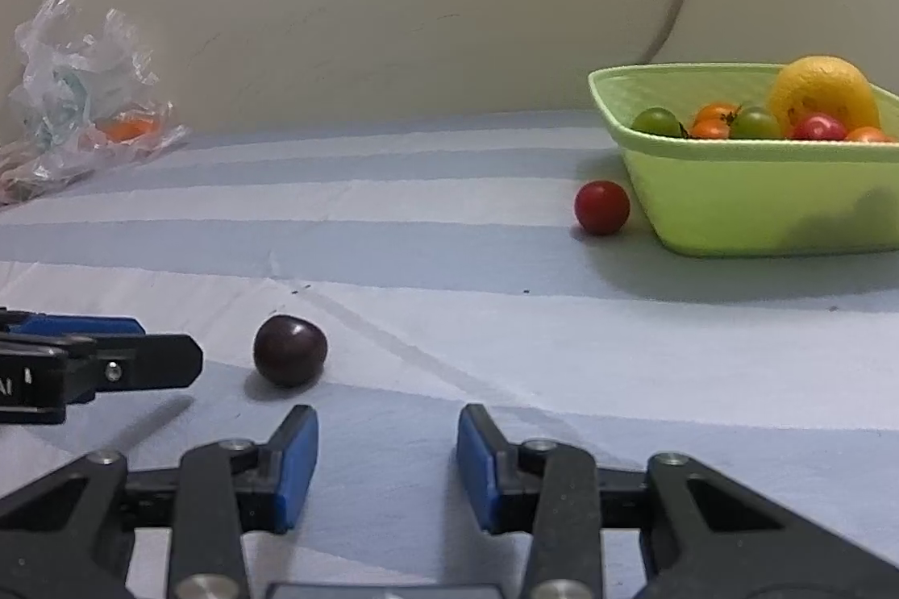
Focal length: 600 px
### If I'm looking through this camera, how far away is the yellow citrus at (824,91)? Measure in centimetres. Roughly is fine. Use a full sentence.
The yellow citrus at (824,91) is at a depth of 23 cm.

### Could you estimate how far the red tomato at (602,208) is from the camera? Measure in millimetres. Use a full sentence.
Along the camera's viewing axis, the red tomato at (602,208) is 253 mm out.

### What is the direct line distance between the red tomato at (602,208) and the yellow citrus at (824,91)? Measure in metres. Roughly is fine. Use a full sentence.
In the real scene, the red tomato at (602,208) and the yellow citrus at (824,91) are separated by 0.14 m, point to point.

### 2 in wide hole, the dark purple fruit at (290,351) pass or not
yes

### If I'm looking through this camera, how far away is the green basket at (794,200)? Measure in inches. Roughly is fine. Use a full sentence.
The green basket at (794,200) appears at a camera distance of 7 in.

